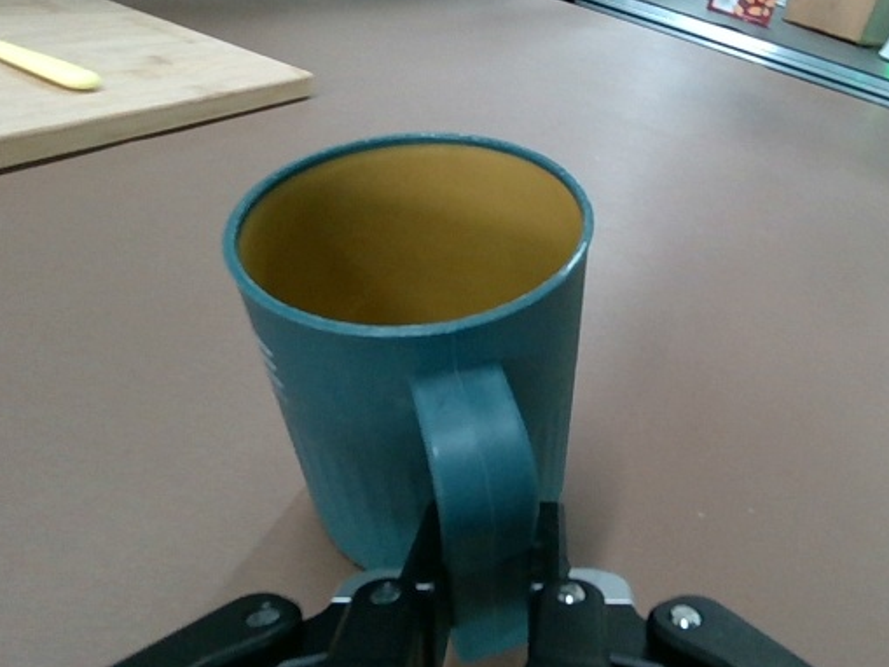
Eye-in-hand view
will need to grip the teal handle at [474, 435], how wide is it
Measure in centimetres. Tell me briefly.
The teal handle at [474, 435] is roughly 1.8 cm across.
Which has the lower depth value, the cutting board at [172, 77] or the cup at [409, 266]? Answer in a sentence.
Between the cutting board at [172, 77] and the cup at [409, 266], the one that comes first in depth is the cup.
